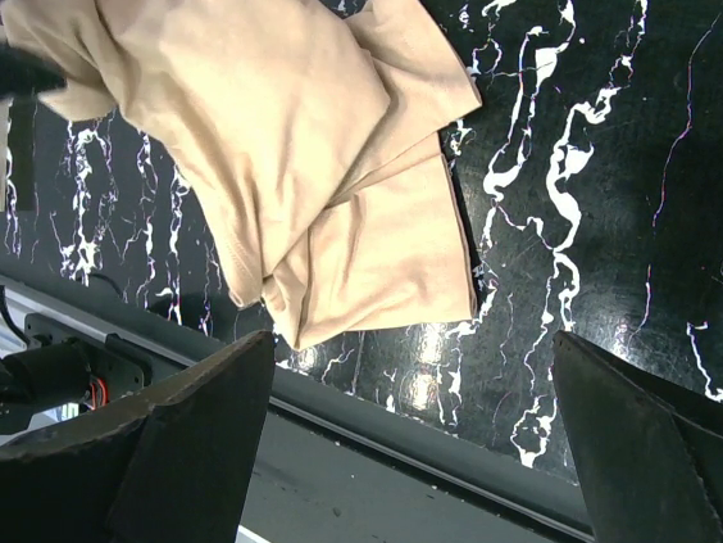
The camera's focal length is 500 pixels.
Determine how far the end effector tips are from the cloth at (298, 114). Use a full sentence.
The cloth at (298, 114) is located 21.9 cm from the end effector's fingertips.
